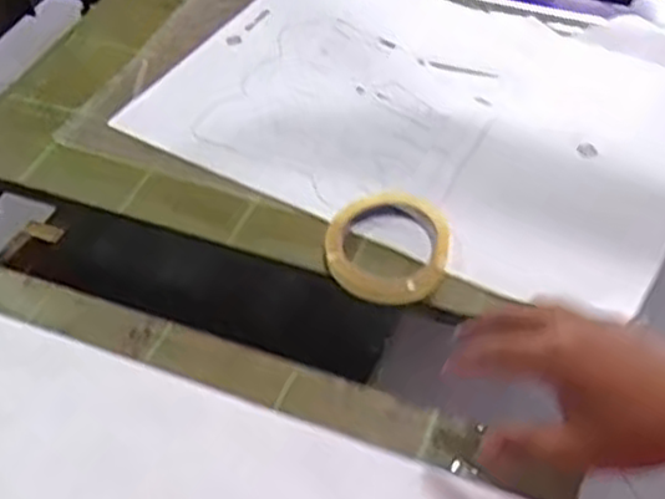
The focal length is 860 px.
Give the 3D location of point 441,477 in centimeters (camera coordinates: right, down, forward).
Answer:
(6.7, 14.0, 52.6)

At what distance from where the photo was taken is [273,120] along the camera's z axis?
0.76 m

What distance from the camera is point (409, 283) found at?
0.64 metres

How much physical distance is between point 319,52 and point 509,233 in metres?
0.28

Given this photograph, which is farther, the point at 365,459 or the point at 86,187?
the point at 86,187

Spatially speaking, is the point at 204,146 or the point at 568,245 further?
the point at 204,146

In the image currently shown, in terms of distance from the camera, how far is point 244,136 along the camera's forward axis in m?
0.75

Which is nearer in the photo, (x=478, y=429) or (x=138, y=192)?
(x=478, y=429)

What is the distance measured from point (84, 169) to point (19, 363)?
20.7 cm

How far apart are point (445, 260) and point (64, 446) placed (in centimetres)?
29.8

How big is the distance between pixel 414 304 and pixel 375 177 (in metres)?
0.12

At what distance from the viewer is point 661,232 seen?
64.3 cm

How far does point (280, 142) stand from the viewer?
746 millimetres

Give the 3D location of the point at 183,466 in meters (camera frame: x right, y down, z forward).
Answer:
(-0.094, 0.136, 0.543)

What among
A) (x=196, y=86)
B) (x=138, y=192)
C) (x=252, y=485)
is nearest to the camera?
(x=252, y=485)

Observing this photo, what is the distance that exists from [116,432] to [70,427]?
0.03m

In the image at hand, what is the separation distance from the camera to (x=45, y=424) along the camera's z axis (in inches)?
22.24

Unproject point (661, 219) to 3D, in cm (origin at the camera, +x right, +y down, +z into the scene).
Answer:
(25.0, -2.3, 64.5)

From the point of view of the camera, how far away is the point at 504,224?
66.8cm

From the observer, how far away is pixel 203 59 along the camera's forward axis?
83.0cm

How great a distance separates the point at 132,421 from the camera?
0.56m

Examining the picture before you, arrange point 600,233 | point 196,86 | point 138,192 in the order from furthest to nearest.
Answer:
point 196,86 → point 138,192 → point 600,233
